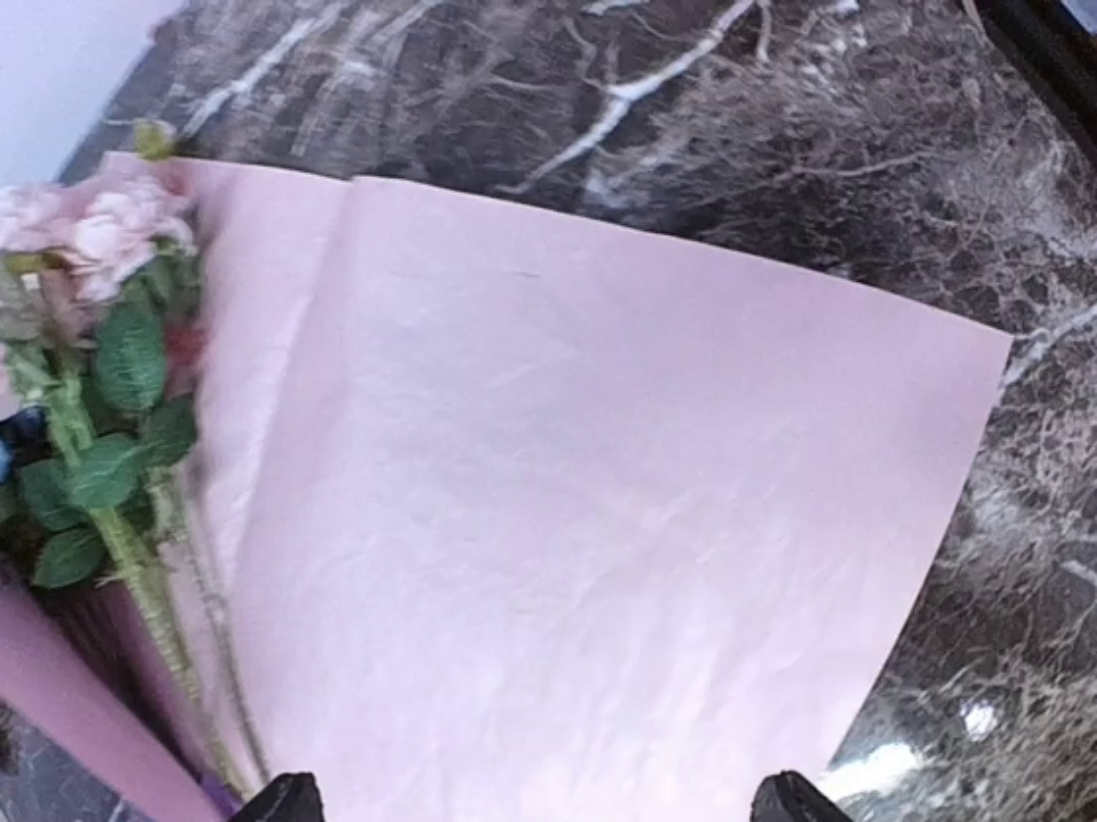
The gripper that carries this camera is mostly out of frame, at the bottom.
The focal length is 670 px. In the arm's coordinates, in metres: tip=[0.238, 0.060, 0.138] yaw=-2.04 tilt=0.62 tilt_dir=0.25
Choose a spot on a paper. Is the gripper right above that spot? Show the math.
Paper: at (577, 501)
Where the gripper would land: (709, 633)
Offset right in the image ≈ -0.046 m
Offset up in the image ≈ 0.043 m
Image right, in the arm's axes = (cos(yaw), sin(yaw)) = (cos(-2.04), sin(-2.04)) = (-0.452, -0.892)
Image up, in the arm's axes = (-sin(yaw), cos(yaw)) = (0.892, -0.452)
Move = offset right * image right + offset up * image up = -0.046 * (-0.452, -0.892) + 0.043 * (0.892, -0.452) = (0.059, 0.022) m
New position = tip + move = (0.238, 0.060) + (0.059, 0.022) = (0.297, 0.082) m
Length of the move = sqrt(0.059^2 + 0.022^2) = 0.063 m
Lined up (within 0.02 m)? 0.063 >= 0.02, so no
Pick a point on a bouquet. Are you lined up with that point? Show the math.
Bouquet: at (63, 420)
Where the gripper would land: (709, 633)
Offset right in the image ≈ -0.282 m
Offset up in the image ≈ 0.079 m
Image right, in the arm's axes = (cos(yaw), sin(yaw)) = (cos(-2.04), sin(-2.04)) = (-0.452, -0.892)
Image up, in the arm's axes = (-sin(yaw), cos(yaw)) = (0.892, -0.452)
Move = offset right * image right + offset up * image up = -0.282 * (-0.452, -0.892) + 0.079 * (0.892, -0.452) = (0.198, 0.216) m
New position = tip + move = (0.238, 0.060) + (0.198, 0.216) = (0.436, 0.276) m
Length of the move = sqrt(0.198^2 + 0.216^2) = 0.293 m
Lined up (within 0.02 m)? 0.293 >= 0.02, so no
